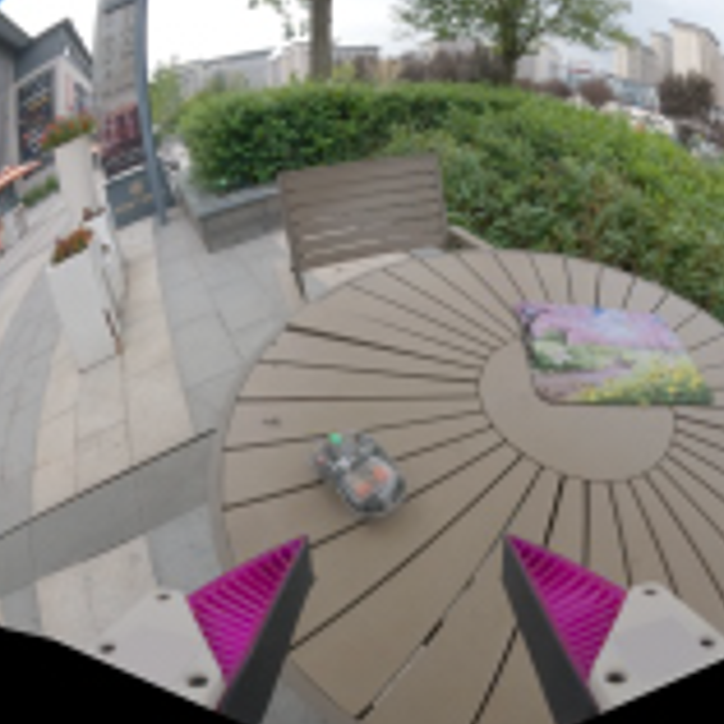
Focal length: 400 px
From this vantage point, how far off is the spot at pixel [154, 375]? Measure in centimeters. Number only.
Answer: 185.4
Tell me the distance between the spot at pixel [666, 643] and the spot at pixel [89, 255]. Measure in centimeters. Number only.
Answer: 237.2
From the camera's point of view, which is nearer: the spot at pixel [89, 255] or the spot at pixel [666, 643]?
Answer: spot at pixel [666, 643]
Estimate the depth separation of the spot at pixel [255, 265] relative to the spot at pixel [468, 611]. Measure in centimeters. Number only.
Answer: 246.8
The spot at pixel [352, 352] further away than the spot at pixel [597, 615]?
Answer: yep
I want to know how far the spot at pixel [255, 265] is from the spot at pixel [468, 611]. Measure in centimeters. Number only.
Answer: 274.5
